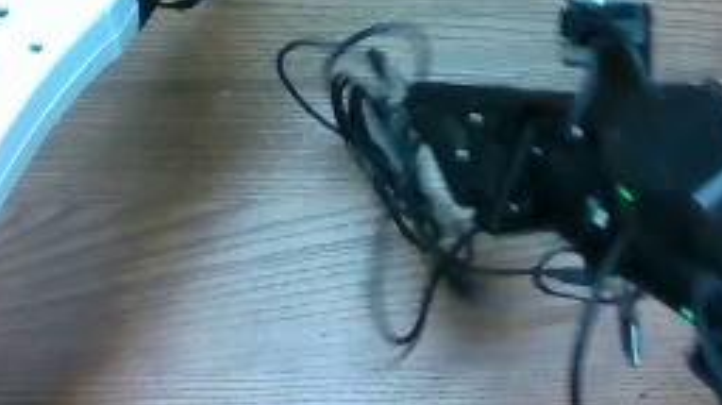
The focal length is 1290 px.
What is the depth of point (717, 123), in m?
0.533
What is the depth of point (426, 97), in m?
0.708
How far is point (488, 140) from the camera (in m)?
0.651
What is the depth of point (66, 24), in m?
0.458
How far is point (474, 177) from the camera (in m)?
0.657
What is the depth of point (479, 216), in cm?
63.8
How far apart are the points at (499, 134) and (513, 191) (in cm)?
3.0
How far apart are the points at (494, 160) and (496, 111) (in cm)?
2.5
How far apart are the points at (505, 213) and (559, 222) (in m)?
0.026
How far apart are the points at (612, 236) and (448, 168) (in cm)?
10.3
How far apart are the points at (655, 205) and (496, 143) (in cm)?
11.0
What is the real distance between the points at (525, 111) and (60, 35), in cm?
28.0
